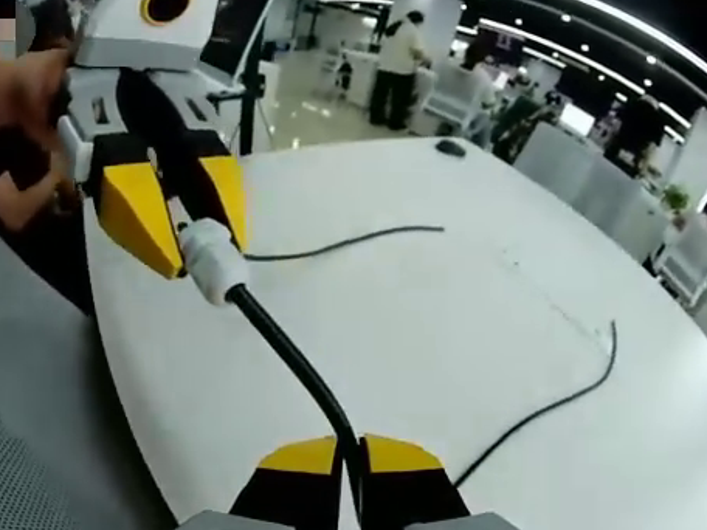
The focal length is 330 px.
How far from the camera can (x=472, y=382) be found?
1.079 feet

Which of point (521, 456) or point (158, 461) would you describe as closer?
point (158, 461)

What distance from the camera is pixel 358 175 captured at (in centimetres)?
65.5

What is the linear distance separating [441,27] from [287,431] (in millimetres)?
5969

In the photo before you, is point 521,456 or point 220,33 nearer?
point 521,456

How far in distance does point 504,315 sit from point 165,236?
1.418ft

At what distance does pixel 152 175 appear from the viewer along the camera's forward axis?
0.364 feet

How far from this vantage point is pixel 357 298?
39.0 cm

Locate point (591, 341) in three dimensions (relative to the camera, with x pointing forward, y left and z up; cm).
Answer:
(42.4, -39.2, -12.0)

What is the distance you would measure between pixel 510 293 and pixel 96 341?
21.96 inches

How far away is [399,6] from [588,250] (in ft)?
17.712

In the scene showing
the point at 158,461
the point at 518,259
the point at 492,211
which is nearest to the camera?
the point at 158,461

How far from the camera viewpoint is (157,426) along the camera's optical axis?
218mm

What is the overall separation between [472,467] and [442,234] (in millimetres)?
383

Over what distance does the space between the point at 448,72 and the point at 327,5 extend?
12.344ft

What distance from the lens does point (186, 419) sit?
233mm

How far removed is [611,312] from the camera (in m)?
0.505

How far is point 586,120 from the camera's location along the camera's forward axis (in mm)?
2541

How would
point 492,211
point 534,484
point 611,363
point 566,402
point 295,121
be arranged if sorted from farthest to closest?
1. point 295,121
2. point 492,211
3. point 611,363
4. point 566,402
5. point 534,484

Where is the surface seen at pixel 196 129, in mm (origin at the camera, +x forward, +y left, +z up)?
(138, 76, 67)

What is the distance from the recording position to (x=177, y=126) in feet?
0.441

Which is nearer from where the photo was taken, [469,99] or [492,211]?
[492,211]

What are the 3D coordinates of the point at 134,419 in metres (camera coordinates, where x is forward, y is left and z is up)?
(0.215, 0.190, -0.133)
